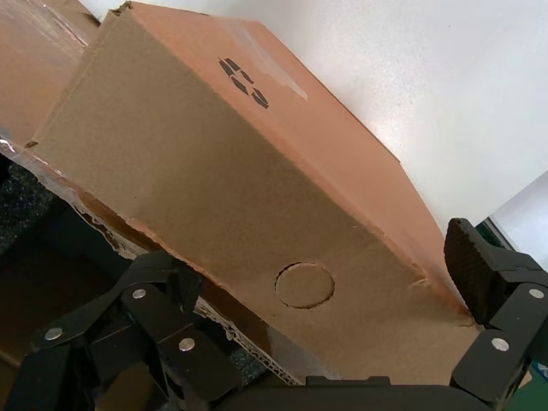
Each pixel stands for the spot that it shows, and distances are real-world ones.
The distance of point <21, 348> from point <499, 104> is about 548mm.
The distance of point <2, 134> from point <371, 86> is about 289mm.
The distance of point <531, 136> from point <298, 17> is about 268mm.
